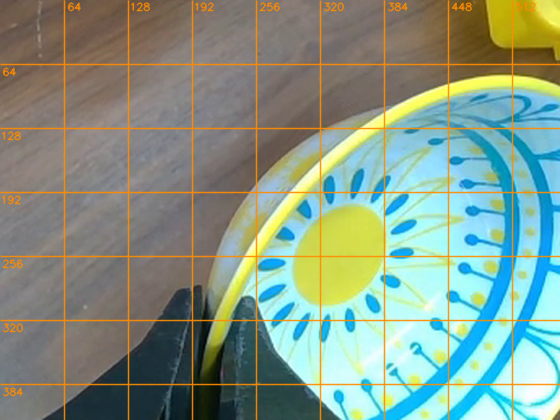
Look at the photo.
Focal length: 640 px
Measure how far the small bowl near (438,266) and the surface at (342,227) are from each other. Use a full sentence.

A straight line from the small bowl near (438,266) to the surface at (342,227) would be 0.036 metres long.

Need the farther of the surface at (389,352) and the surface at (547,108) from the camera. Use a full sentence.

Comparing the surface at (547,108) and the surface at (389,352), the more distant object is the surface at (389,352).

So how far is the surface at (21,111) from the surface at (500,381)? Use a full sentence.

Taking depth into account, the surface at (21,111) and the surface at (500,381) are 0.253 metres apart.

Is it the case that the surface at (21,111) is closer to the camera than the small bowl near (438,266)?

No

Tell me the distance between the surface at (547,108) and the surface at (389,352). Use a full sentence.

The direct distance between the surface at (547,108) and the surface at (389,352) works out to 0.087 metres.

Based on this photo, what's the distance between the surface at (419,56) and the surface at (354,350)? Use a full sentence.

Measured in 3D, the distance from the surface at (419,56) to the surface at (354,350) is 0.229 metres.

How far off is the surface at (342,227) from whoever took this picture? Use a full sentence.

Relative to the camera, the surface at (342,227) sits at a depth of 0.176 metres.

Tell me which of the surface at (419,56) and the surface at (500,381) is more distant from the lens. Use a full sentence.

Of the two, the surface at (419,56) and the surface at (500,381), the farther is the surface at (419,56).

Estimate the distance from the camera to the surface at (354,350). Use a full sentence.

The distance from the camera to the surface at (354,350) is 0.190 metres.

